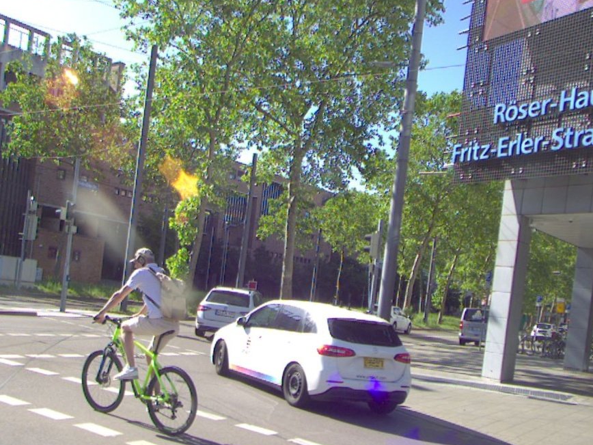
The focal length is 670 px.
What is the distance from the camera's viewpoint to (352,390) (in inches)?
364

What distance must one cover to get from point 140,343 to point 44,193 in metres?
54.2

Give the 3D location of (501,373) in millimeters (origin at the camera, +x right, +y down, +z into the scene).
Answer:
(4860, 3480, 16125)

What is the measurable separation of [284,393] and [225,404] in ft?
4.22

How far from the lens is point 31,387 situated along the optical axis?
8186 mm

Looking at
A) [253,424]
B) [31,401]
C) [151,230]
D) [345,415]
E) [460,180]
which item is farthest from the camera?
[151,230]

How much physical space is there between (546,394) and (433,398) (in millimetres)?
3725

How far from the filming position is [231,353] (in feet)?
38.2

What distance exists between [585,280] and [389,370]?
45.3ft

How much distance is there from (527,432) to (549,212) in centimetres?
669

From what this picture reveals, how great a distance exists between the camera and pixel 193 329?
21.9ft

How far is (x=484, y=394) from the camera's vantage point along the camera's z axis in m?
14.0

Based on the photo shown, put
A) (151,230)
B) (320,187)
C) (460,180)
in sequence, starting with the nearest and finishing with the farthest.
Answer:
(460,180), (320,187), (151,230)

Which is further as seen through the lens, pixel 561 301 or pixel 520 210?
pixel 561 301

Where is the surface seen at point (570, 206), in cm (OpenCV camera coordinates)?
(603, -29, 1549)

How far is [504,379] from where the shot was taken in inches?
638

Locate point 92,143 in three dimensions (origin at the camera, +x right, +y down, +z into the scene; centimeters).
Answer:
(-1059, -393, 3502)

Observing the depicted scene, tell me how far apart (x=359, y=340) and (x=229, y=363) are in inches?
122

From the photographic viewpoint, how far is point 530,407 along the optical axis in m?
13.1

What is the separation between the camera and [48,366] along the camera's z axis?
33.2ft

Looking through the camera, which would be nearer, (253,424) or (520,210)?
(253,424)

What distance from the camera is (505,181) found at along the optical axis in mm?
15422
